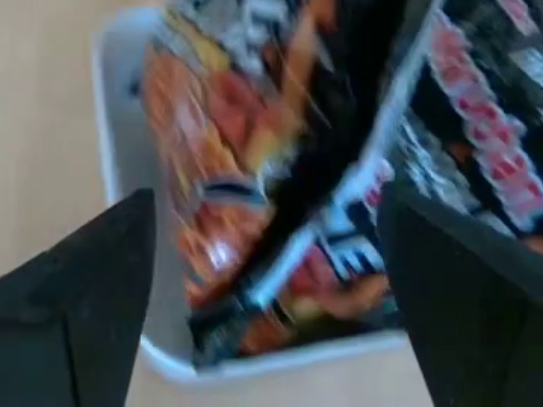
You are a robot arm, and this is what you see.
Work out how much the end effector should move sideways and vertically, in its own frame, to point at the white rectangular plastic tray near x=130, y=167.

2.0 inches left; 1.8 inches down

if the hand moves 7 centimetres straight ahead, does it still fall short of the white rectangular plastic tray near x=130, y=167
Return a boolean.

true

